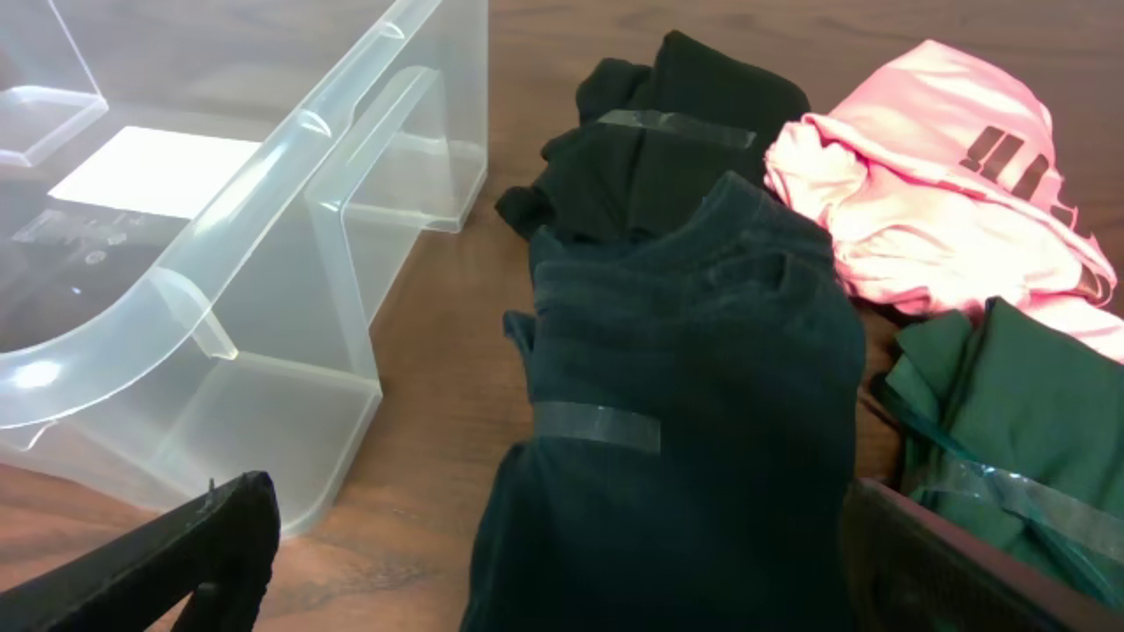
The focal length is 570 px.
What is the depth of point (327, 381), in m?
0.205
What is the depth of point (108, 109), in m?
0.388
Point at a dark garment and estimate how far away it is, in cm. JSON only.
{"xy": [692, 330], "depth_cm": 22.1}
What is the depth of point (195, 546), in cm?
7.6
